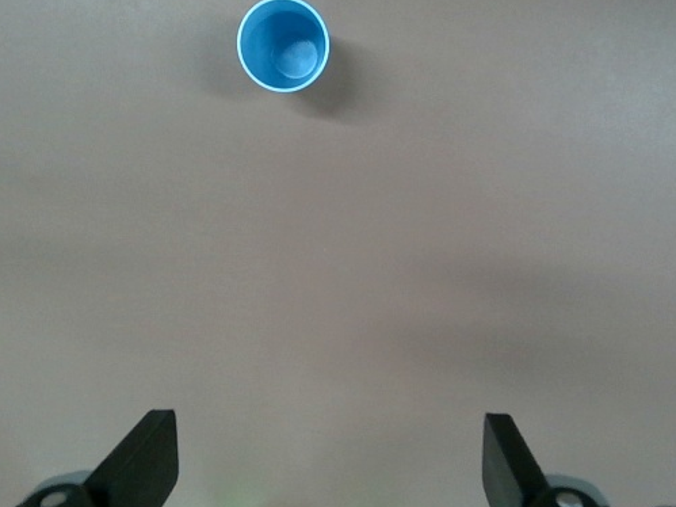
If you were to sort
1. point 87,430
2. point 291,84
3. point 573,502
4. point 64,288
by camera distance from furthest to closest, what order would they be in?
point 87,430, point 64,288, point 291,84, point 573,502

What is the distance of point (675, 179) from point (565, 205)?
132 mm

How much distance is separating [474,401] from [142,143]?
0.499 metres

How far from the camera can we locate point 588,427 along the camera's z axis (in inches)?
26.26

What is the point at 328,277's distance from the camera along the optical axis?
2.021 feet

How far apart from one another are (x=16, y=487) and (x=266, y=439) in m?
0.323

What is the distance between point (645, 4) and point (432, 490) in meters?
0.635

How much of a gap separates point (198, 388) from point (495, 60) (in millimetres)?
515

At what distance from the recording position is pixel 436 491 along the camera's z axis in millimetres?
695

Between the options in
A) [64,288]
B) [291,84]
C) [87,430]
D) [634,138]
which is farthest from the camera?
[87,430]

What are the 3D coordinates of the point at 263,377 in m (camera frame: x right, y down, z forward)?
(-0.090, 0.151, 0.652)

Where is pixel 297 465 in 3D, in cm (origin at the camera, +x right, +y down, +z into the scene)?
(-5.1, 27.2, 68.6)

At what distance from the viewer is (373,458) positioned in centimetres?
68.3

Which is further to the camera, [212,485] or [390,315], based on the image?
[212,485]

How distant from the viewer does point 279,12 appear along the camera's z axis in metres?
0.472

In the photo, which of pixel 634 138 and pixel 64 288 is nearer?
pixel 634 138

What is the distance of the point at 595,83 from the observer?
0.551m

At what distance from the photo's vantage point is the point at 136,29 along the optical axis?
0.545 metres

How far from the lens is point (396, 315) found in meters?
0.628

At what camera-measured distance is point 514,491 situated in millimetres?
116

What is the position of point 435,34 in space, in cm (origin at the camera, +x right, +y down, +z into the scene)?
(10.4, -23.2, 54.1)

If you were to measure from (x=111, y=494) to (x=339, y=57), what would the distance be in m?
0.506

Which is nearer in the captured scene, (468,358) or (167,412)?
(167,412)
